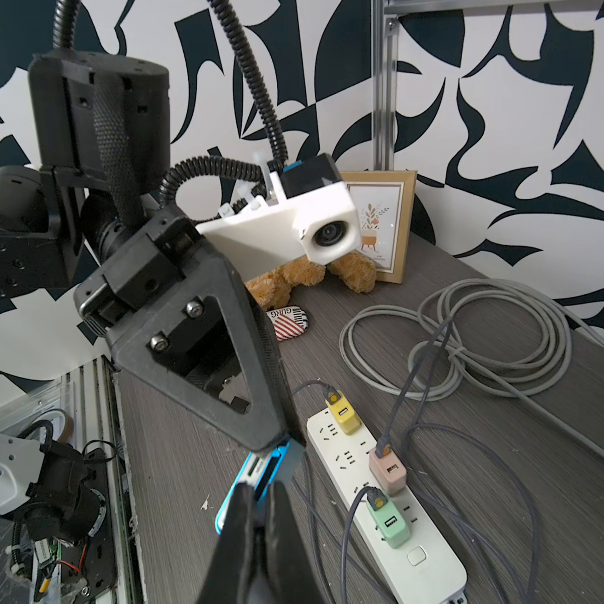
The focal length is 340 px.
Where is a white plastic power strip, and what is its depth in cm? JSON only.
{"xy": [423, 569], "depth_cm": 35.3}
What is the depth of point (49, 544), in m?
0.449
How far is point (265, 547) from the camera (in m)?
0.070
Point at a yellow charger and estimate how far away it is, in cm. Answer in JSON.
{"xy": [342, 411], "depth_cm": 44.2}
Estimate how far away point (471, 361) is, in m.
0.501
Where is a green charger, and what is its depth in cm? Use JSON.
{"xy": [396, 531], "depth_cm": 34.0}
